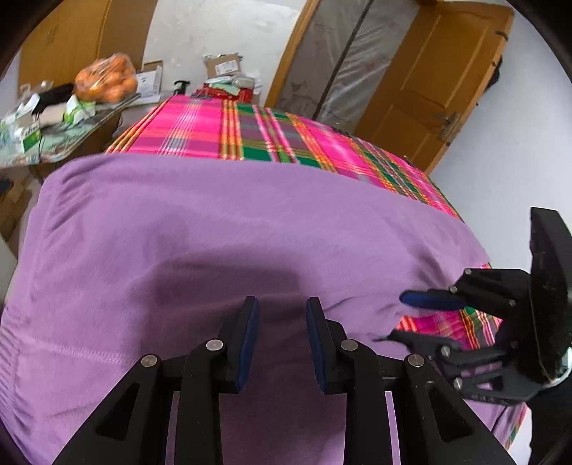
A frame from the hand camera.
Could you estimate how far the purple fleece garment at (x=221, y=228) is from the camera? Answer in millimetres. Just the number.
152
Would you say the spot at (x=393, y=287) sits under 300 mm away from the camera?
yes
Guess how far the spot at (x=104, y=332) is from the lens. Answer in millimetres. Just the number.
80
The spot at (x=359, y=303) is how far from the camera? Answer in millimetres. Just the number.
157
What's the distance to the spot at (x=265, y=359) from the camera position? Answer in millimetres. Just the number.
111
Can you tell how far the spot at (x=100, y=194) is from the camera? Answer in millimetres. Just the number.
131
